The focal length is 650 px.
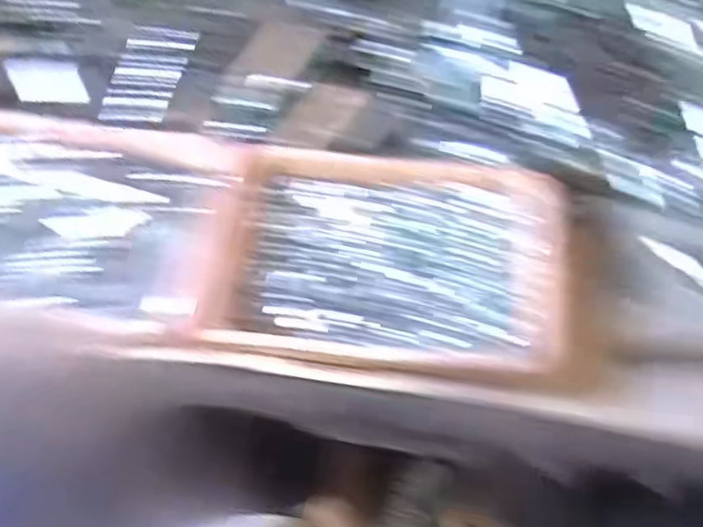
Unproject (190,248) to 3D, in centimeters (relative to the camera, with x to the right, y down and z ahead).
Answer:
(-10.2, -0.9, 42.2)

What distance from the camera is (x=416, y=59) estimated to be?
46.2 cm

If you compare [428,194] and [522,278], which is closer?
[522,278]

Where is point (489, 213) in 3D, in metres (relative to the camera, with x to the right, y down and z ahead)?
(0.090, -0.033, 0.417)

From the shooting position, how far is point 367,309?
1.293ft

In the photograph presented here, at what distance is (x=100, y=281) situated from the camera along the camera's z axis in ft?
1.411

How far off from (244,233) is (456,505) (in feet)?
1.964

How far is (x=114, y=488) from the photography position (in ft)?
1.988

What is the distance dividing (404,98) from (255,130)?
106 mm

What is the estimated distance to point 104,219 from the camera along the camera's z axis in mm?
442

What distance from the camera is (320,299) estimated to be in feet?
1.299

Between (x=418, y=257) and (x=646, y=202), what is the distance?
0.164 m

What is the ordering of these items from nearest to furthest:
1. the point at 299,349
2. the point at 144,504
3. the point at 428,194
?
the point at 299,349 → the point at 428,194 → the point at 144,504

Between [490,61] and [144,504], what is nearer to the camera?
[490,61]

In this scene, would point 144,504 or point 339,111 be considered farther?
point 144,504

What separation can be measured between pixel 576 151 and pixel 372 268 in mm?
162

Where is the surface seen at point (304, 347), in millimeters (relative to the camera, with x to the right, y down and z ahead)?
(-27, 50, 386)

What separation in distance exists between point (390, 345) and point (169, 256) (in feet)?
0.505

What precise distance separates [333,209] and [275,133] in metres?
0.067

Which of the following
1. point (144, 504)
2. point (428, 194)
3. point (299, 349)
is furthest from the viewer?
point (144, 504)

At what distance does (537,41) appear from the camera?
1.468ft

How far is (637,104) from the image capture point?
42.5cm

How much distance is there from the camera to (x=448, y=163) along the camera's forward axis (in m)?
0.440
